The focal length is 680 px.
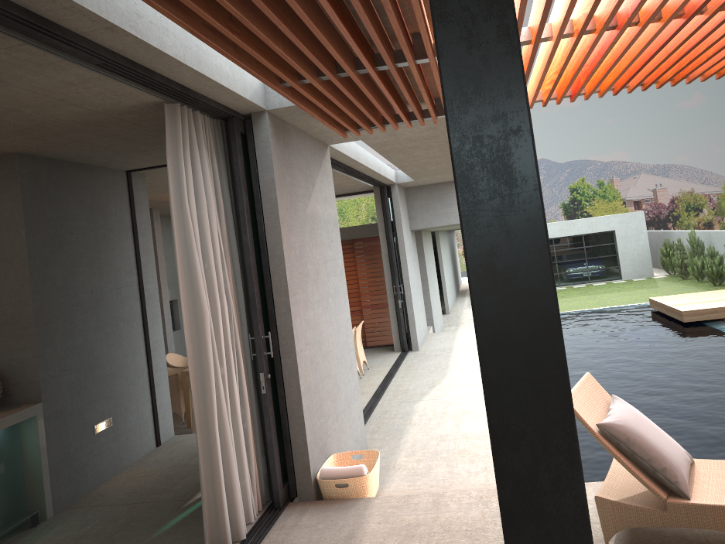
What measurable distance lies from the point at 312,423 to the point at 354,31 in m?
3.32

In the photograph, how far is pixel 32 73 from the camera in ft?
11.6

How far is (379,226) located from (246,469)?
884 centimetres

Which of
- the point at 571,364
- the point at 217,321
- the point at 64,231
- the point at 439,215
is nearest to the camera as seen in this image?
the point at 217,321

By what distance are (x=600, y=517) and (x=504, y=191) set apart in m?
3.47

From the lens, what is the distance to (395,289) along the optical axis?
13395 millimetres

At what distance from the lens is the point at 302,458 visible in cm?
529

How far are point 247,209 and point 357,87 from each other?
131cm

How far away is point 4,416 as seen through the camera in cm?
523

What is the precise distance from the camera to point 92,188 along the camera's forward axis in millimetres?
6620

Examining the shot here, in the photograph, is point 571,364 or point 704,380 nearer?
point 704,380

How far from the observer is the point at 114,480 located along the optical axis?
21.1ft

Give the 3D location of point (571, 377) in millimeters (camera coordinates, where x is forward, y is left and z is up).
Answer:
(9550, -2859, -1427)

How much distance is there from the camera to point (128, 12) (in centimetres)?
313

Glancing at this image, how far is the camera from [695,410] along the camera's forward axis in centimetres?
731

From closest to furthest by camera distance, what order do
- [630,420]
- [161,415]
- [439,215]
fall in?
1. [630,420]
2. [161,415]
3. [439,215]

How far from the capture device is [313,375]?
18.6ft

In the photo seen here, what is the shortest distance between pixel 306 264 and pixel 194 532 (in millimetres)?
2190

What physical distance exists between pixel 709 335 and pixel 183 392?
8215 millimetres

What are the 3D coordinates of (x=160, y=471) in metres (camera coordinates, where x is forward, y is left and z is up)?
(6.50, 1.86, -1.83)

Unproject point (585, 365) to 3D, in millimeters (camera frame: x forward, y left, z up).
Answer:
(10158, -3249, -1352)

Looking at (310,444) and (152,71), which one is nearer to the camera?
(152,71)

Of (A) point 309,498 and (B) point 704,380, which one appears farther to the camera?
(B) point 704,380
